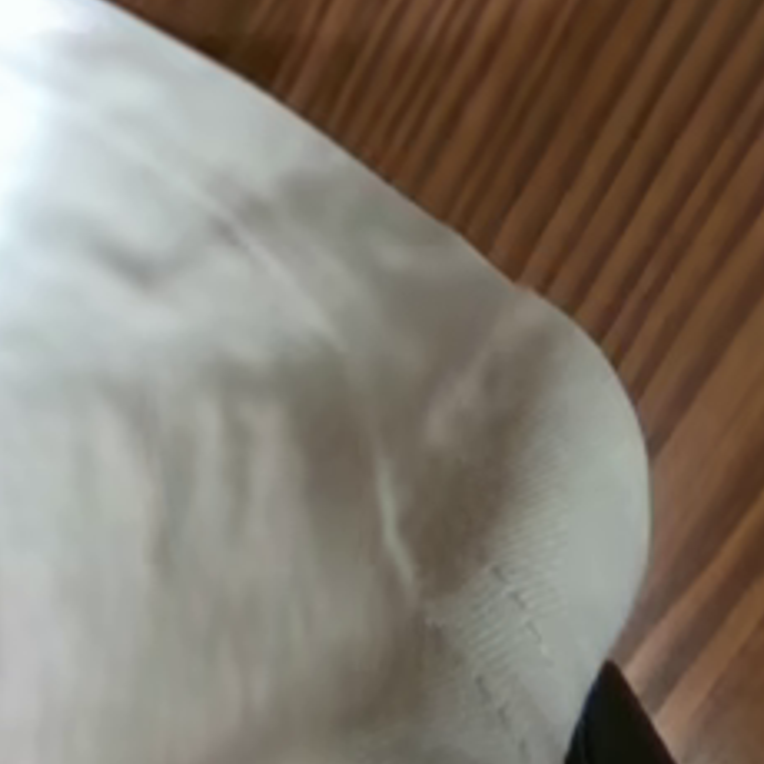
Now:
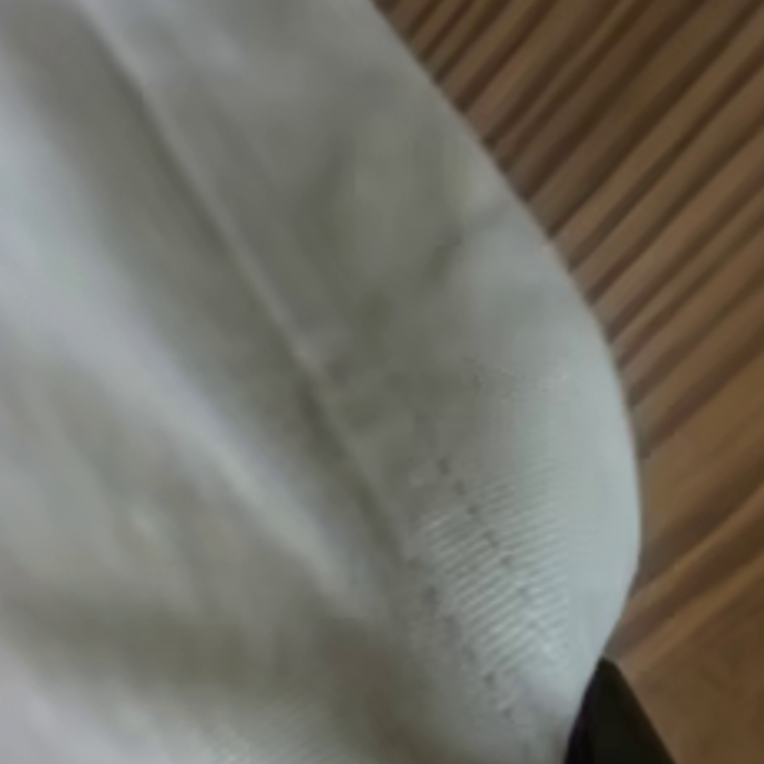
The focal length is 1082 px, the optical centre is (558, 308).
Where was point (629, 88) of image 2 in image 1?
[578, 93]
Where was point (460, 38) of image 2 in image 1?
[436, 76]
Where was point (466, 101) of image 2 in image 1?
[450, 127]
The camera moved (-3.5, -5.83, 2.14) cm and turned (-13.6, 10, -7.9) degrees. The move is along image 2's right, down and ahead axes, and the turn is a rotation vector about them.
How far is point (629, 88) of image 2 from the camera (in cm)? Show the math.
In image 1: (578, 93)
Lens distortion: small
Without the rotation = (578, 93) rotated by (13.6, -10, 7.9) degrees = (433, -205)
Disparity in y = -205 - 88 = -293 px
Pixels from centre = -205 - 308 = -513 px
Depth = (focal length × move down - pixels from centre × move ahead) / disparity = (1082 × (-5.83) - (-513) × 2.14) / (-293) = (-6308.06 - (-1097.82)) / (-293) = -5210.24 / (-293) = 17.8 cm
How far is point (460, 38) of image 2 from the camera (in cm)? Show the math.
In image 1: (436, 76)
Lens distortion: small
Without the rotation = (436, 76) rotated by (13.6, -10, 7.9) degrees = (276, -258)
Disparity in y = -258 - 38 = -296 px
Pixels from centre = -258 - 308 = -566 px
Depth = (focal length × move down - pixels from centre × move ahead) / disparity = (1082 × (-5.83) - (-566) × 2.14) / (-296) = (-6308.06 - (-1211.24)) / (-296) = -5096.82 / (-296) = 17.2 cm
